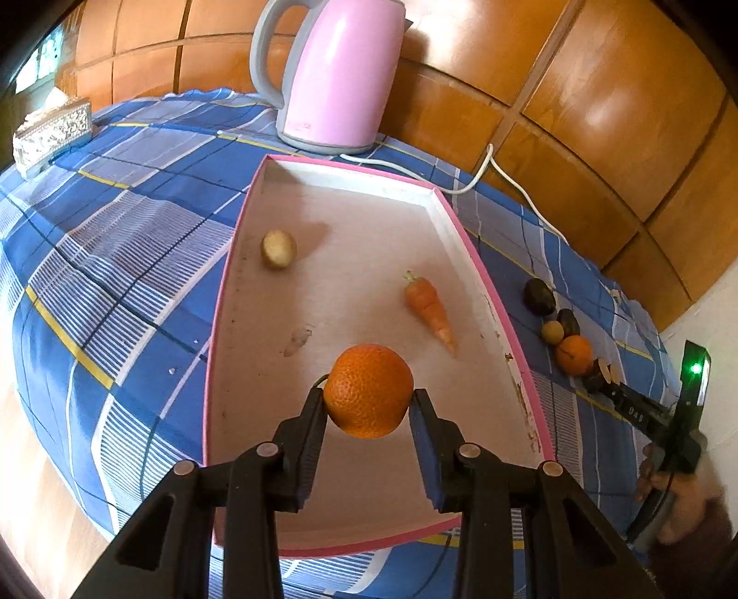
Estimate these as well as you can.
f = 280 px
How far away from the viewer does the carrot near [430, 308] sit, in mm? Close to 190 mm.
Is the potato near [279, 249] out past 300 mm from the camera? no
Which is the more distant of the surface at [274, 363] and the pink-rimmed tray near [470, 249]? That's the pink-rimmed tray near [470, 249].
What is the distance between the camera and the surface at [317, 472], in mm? Somewhere near 123 mm.
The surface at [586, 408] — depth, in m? Roughly 0.218 m from the viewpoint.
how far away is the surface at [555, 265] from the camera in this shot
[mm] It's roughly 368 mm from the lens.
